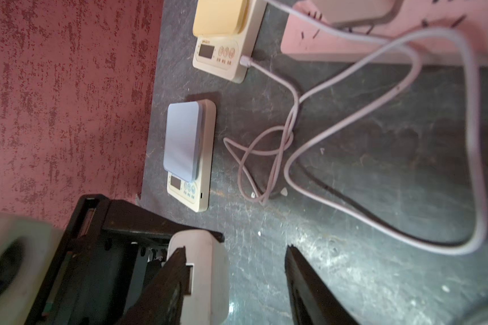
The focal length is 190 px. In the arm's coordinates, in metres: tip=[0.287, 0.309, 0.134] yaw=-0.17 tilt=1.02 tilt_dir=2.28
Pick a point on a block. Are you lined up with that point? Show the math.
Block: at (202, 267)
Where the gripper would land if it went straight down: (340, 223)
Offset right in the image ≈ -0.014 m
Offset up in the image ≈ -0.006 m
Image right, in the arm's axes = (cos(yaw), sin(yaw)) = (cos(-0.17), sin(-0.17)) = (0.986, -0.169)
Image up, in the arm's axes = (-sin(yaw), cos(yaw)) = (0.169, 0.986)
Move = offset right · image right + offset up · image up = -0.014 · (0.986, -0.169) + (-0.006) · (0.169, 0.986) = (-0.015, -0.004) m
Target = tip + move = (0.287, 0.309) + (-0.015, -0.004) = (0.272, 0.305) m
Length of the move = √((-0.015)² + (-0.004)²) = 0.016 m
Lined up (within 0.02 m)? 0.016 < 0.02, so yes
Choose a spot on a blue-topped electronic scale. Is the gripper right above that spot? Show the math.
Blue-topped electronic scale: at (188, 149)
Where the gripper would land if it went straight down: (340, 223)
Offset right in the image ≈ -0.214 m
Offset up in the image ≈ 0.078 m
Image right, in the arm's axes = (cos(yaw), sin(yaw)) = (cos(-0.17), sin(-0.17)) = (0.986, -0.169)
Image up, in the arm's axes = (-sin(yaw), cos(yaw)) = (0.169, 0.986)
Move = offset right · image right + offset up · image up = -0.214 · (0.986, -0.169) + 0.078 · (0.169, 0.986) = (-0.198, 0.113) m
Target = tip + move = (0.287, 0.309) + (-0.198, 0.113) = (0.089, 0.422) m
Length of the move = √((-0.198)² + 0.113²) = 0.228 m
Lined up (within 0.02 m)? 0.228 ≥ 0.02, so no
